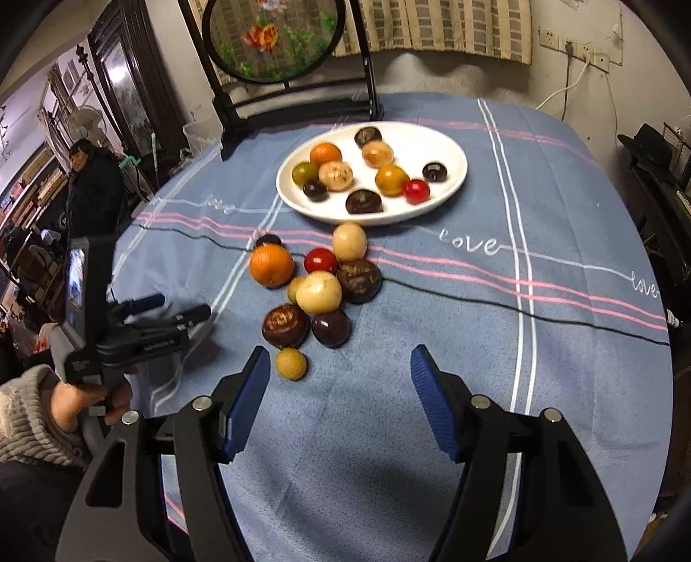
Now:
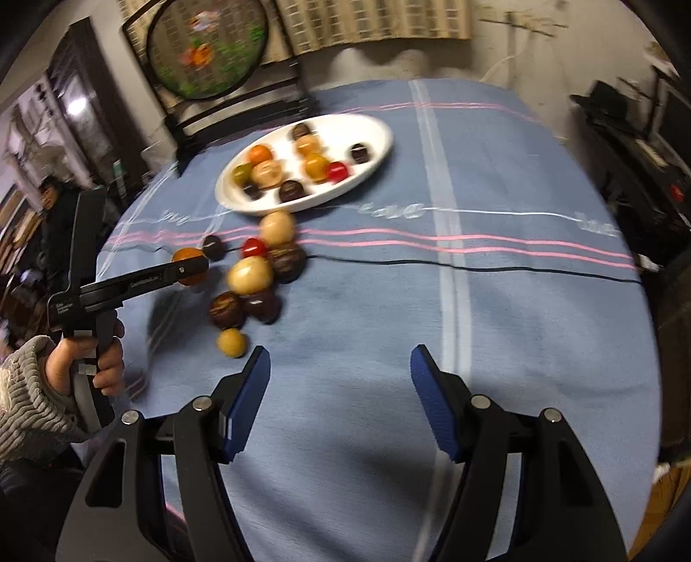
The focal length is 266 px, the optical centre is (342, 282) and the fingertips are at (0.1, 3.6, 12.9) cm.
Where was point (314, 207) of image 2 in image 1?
[389, 224]
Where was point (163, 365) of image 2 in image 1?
[201, 373]
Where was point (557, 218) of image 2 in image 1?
[616, 276]
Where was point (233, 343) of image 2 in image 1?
[293, 366]
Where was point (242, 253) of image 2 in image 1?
[304, 261]
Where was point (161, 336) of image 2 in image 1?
[200, 339]
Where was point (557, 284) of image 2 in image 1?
[611, 343]
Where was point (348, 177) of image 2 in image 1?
[429, 199]
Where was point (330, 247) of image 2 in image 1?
[406, 273]
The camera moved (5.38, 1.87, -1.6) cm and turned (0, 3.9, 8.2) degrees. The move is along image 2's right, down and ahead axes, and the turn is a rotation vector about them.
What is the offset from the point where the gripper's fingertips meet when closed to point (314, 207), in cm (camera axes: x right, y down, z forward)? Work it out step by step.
Same point in image 1: (389, 224)
Lens distortion: small
Corrected for the turn = (389, 224) rotated by (0, -3.9, -8.2) degrees = (362, 220)
Parallax in x = 362 - 314 = 48 px
Pixels from centre = 362 - 342 = 20 px
Depth = (focal length * move right - pixels from centre * move ahead) / parallax = (266 * 5.38 - 20 * (-1.6)) / 48 = (1431.08 - (-32)) / 48 = 1463.08 / 48 = 30.5 cm
Right of the camera ~ -3.3 cm
Down from the camera ~ -8.9 cm
Offset = (right, down, depth) - fingertips = (-3.3, -8.9, 30.5) - (0.1, 3.6, 12.9) = (-3.4, -12.5, 17.6) cm
Between the fingers? no
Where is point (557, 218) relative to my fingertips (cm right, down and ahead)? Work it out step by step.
Same point in image 1: (616, 276)
Lens distortion: too large to triangulate
Estimated depth ~ 20.5 cm
Right of the camera ~ 22.7 cm
Down from the camera ~ -6.7 cm
Offset = (right, down, depth) - fingertips = (22.7, -6.7, 20.5) - (0.1, 3.6, 12.9) = (22.6, -10.3, 7.6) cm
Between the fingers? no
